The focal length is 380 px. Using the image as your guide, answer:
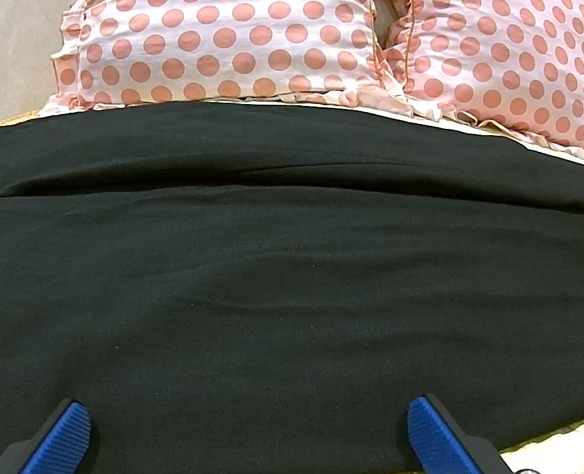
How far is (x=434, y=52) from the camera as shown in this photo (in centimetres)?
47.4

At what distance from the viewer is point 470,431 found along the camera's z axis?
103 mm

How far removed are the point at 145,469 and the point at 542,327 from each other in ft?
0.552

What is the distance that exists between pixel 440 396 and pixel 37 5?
762 mm

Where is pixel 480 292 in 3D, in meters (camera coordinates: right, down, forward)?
(0.085, 0.022, 0.158)

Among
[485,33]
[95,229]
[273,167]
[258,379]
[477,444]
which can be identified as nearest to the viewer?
[477,444]

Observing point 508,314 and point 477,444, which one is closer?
point 477,444

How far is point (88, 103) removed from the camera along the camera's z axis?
466 millimetres

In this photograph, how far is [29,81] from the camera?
54.0 centimetres

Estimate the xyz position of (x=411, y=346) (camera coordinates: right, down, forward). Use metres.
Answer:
(0.043, 0.038, 0.129)

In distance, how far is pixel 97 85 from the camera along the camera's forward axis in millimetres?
448

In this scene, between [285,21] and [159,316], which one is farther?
[285,21]

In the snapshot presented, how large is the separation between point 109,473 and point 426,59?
56.8cm

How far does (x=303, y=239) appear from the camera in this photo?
17.9 centimetres

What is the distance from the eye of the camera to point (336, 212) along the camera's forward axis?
0.676 ft

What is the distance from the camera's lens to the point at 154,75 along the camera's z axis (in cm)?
44.3

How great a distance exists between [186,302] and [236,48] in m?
0.402

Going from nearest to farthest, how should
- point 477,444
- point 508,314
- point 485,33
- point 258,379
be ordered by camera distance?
point 477,444
point 258,379
point 508,314
point 485,33

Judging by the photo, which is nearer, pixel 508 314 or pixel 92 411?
pixel 92 411

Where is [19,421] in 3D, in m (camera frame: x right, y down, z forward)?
(-0.085, 0.055, 0.088)

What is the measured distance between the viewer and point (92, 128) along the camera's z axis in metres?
0.314

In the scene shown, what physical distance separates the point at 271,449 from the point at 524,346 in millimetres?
112

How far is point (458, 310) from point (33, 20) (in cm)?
74.5
